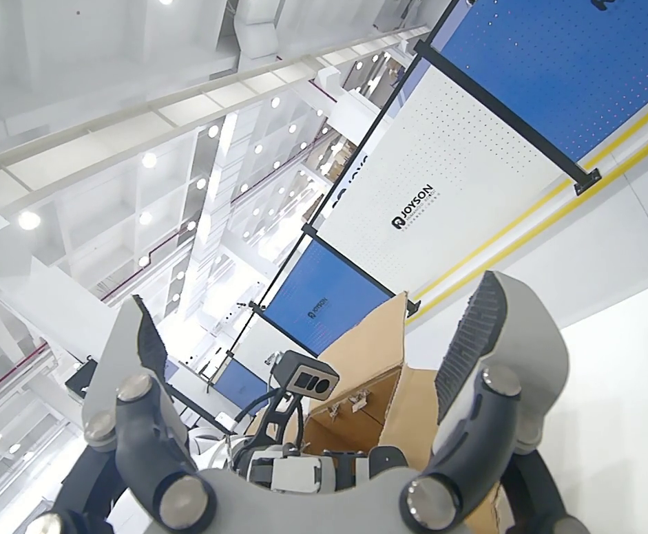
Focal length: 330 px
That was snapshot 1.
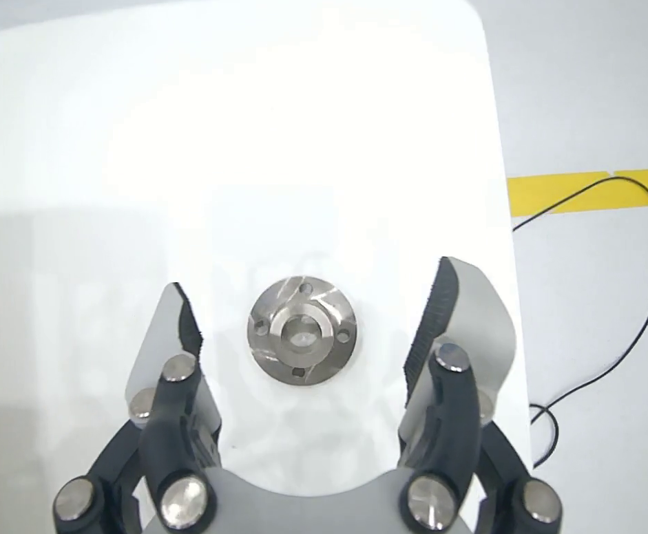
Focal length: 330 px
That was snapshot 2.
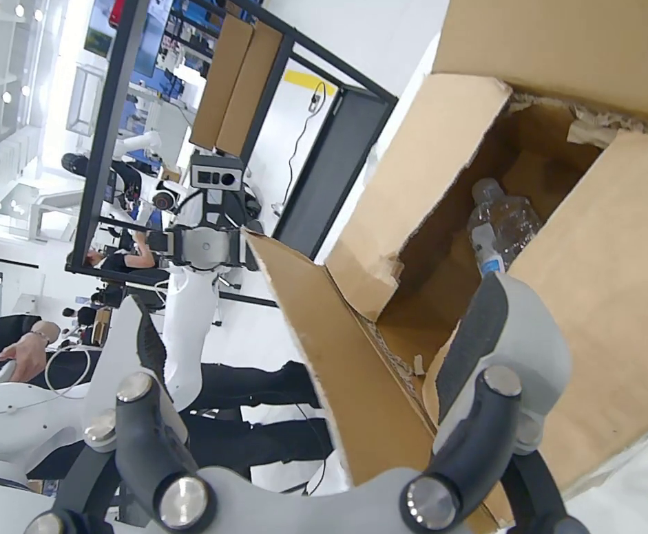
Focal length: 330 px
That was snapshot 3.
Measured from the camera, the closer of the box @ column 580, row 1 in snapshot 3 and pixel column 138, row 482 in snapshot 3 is pixel column 138, row 482 in snapshot 3.
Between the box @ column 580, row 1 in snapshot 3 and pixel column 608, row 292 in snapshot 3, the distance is 0.6 feet.
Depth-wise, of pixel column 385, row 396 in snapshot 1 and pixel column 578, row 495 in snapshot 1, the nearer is pixel column 578, row 495 in snapshot 1.
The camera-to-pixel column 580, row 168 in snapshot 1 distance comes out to 5.7 feet.
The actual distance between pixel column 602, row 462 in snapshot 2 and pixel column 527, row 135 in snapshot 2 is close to 2.5 feet.
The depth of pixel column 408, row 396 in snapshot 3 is 0.9 feet.
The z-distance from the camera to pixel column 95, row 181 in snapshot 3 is 2.5 feet.
